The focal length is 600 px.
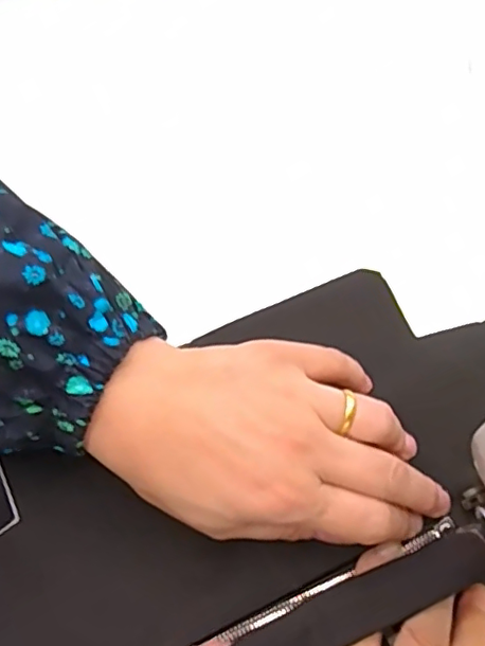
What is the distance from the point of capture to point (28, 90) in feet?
1.41

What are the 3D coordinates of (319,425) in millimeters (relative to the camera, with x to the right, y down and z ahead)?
(32, 43, 248)

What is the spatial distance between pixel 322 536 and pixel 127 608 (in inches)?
3.73

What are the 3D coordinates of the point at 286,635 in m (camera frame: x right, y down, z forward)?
(0.018, 0.132, 0.249)

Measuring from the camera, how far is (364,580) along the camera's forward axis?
26.0 centimetres

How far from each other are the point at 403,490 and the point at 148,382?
4.70 inches

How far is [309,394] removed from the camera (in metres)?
0.26

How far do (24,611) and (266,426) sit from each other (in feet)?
0.48

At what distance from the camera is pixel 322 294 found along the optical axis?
0.32m

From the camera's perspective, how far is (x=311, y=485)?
24.2cm

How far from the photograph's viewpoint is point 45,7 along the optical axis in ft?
1.28

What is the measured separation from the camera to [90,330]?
0.812 ft

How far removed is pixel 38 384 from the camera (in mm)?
238

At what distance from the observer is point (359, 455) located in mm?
251

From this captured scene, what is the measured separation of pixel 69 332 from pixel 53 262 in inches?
1.26

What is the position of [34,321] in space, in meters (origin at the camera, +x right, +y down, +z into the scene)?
(-0.083, 0.000, 0.237)
